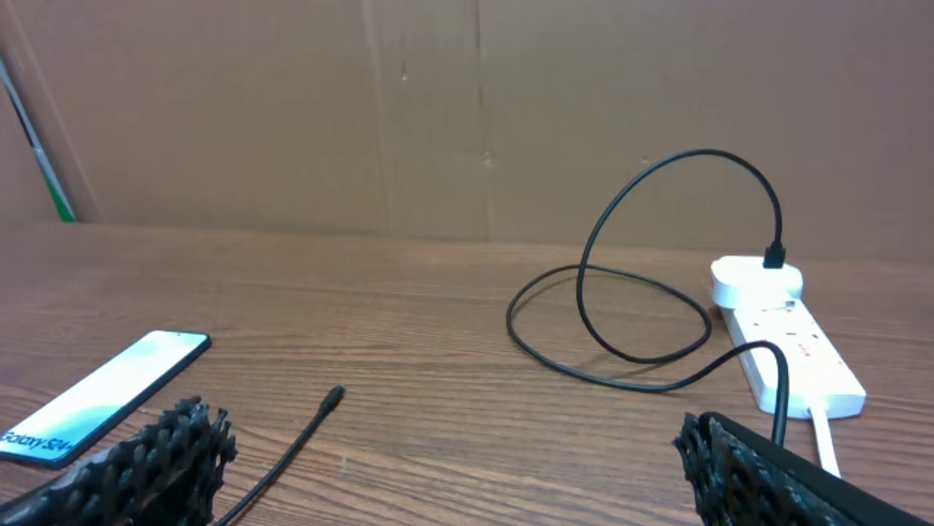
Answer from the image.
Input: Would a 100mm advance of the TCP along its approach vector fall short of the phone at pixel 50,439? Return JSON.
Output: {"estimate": true}
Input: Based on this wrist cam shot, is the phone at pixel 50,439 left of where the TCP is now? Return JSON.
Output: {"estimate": true}
